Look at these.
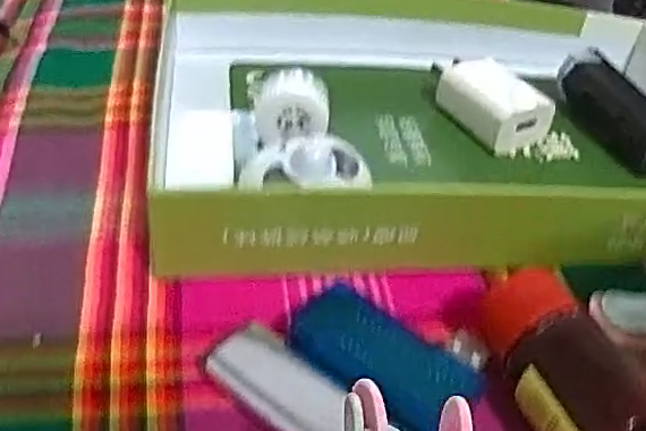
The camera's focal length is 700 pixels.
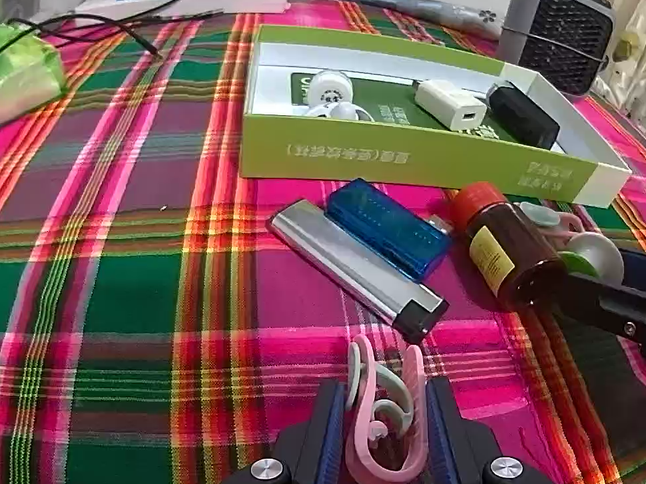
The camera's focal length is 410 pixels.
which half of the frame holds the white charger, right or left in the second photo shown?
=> right
